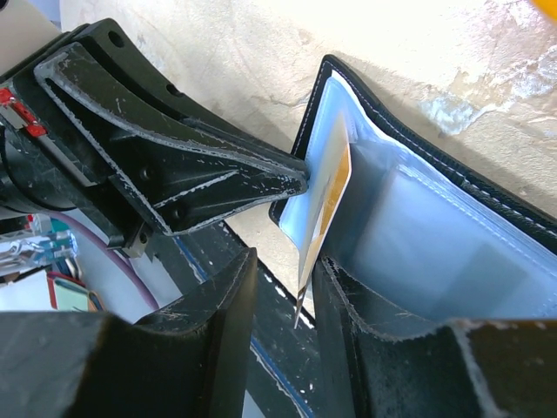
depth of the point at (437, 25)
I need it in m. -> Roughly 0.129 m
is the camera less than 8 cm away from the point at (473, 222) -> No
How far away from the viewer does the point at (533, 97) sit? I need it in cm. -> Roughly 11.2 cm
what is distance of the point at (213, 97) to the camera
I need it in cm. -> Roughly 24.3 cm
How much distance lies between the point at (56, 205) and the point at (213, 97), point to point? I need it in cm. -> Roughly 12.3 cm
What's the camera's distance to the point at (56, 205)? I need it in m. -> Roughly 0.182 m
